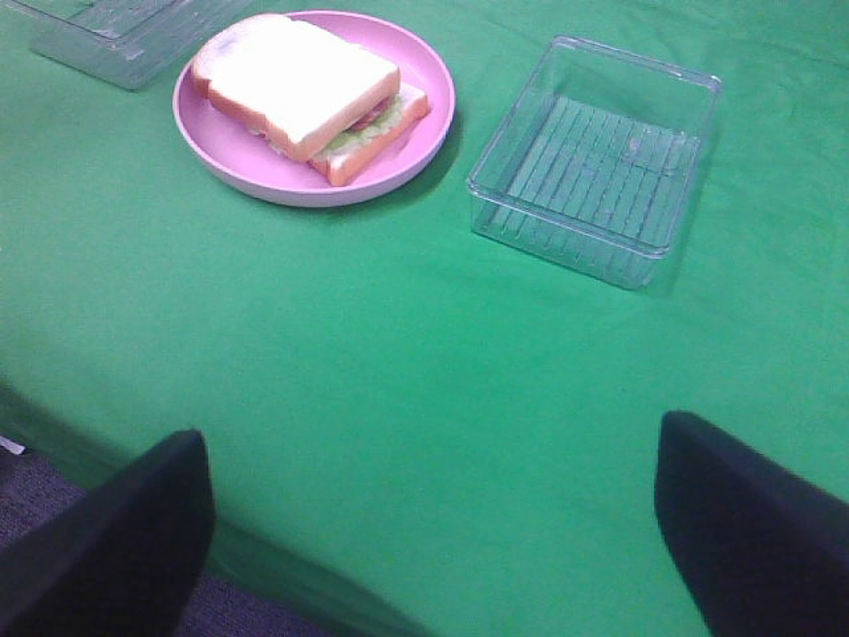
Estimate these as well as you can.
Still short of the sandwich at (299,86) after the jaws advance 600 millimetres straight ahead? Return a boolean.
false
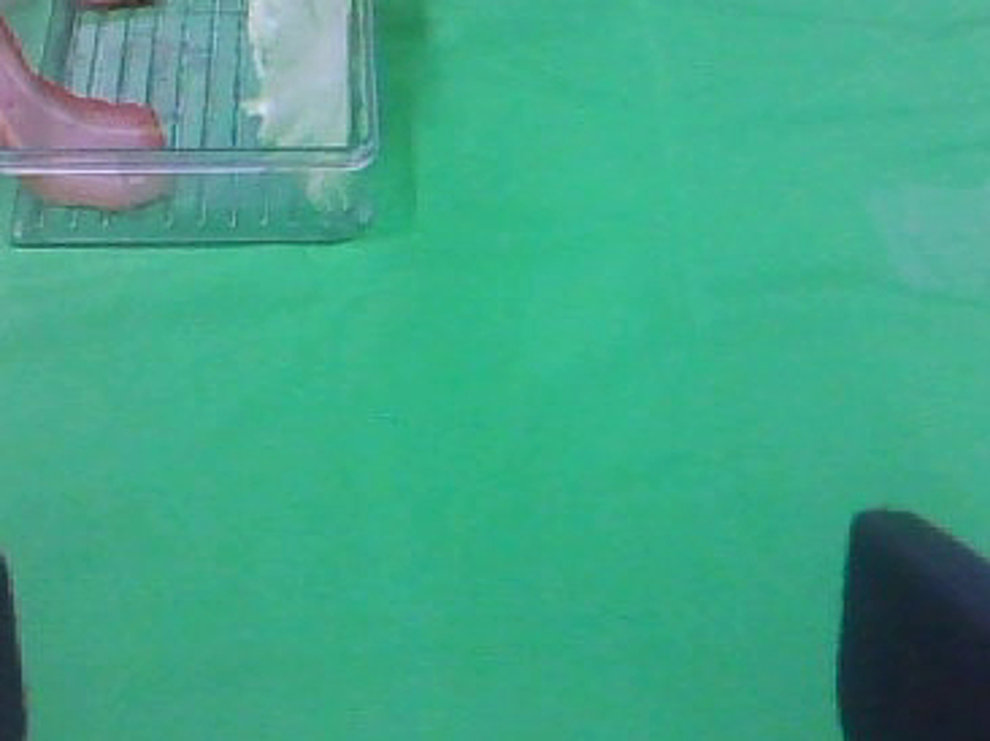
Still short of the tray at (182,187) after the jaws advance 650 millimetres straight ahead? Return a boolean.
false
